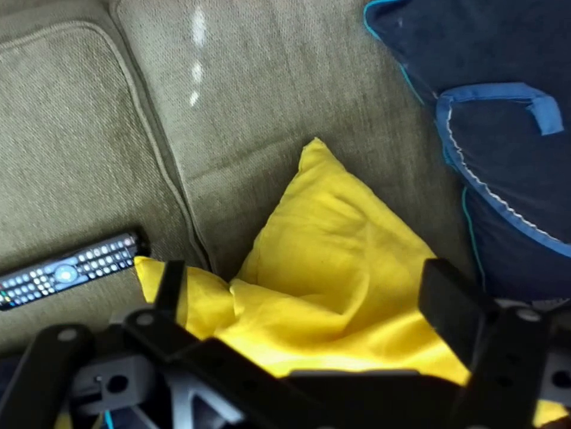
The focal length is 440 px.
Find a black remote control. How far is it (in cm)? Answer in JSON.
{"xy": [103, 258], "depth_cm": 53.9}
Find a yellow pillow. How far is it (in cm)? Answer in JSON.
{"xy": [314, 308], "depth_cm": 39.9}
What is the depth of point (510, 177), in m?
0.418
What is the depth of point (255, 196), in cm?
54.2
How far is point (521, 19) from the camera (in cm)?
35.9
